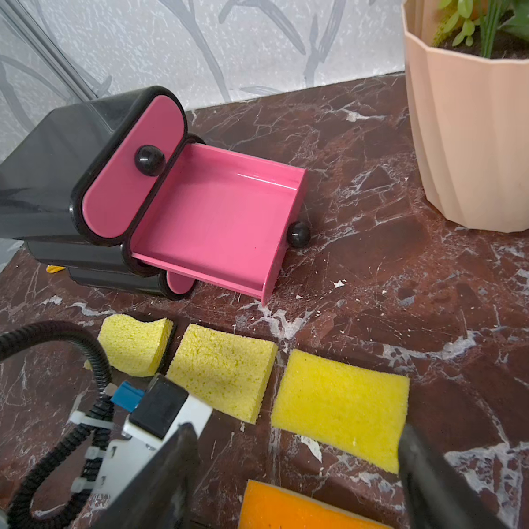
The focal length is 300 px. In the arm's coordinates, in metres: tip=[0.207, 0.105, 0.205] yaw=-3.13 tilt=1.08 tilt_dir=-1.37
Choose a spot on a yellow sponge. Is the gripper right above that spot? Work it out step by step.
Yellow sponge: pixel (220, 366)
Where the gripper would land: (369, 462)
Gap right in the picture ≈ -0.151 m
Gap up in the picture ≈ 0.085 m
Picture right, in the arm's axes = (cos(yaw), sin(yaw)) = (cos(-3.13), sin(-3.13)) = (-1.000, -0.012)
Picture up, in the arm's axes = (-sin(yaw), cos(yaw)) = (0.012, -1.000)
Move = gap right · picture right + gap up · picture up = -0.151 · (-1.000, -0.012) + 0.085 · (0.012, -1.000) = (0.152, -0.083) m
New position = tip + move = (0.207, 0.105) + (0.152, -0.083) = (0.359, 0.022) m
Distance to move = √(0.152² + (-0.083)²) = 0.173 m
Lined up (within 0.02 m)? 0.173 ≥ 0.02, so no
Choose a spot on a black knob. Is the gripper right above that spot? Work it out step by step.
Black knob: pixel (150, 160)
Where the gripper would land: (369, 462)
Gap right in the picture ≈ -0.177 m
Gap up in the picture ≈ 0.246 m
Picture right, in the arm's axes = (cos(yaw), sin(yaw)) = (cos(-3.13), sin(-3.13)) = (-1.000, -0.012)
Picture up, in the arm's axes = (-sin(yaw), cos(yaw)) = (0.012, -1.000)
Move = gap right · picture right + gap up · picture up = -0.177 · (-1.000, -0.012) + 0.246 · (0.012, -1.000) = (0.180, -0.244) m
New position = tip + move = (0.207, 0.105) + (0.180, -0.244) = (0.387, -0.139) m
Distance to move = √(0.180² + (-0.244)²) = 0.303 m
Lined up (within 0.02 m)? 0.303 ≥ 0.02, so no
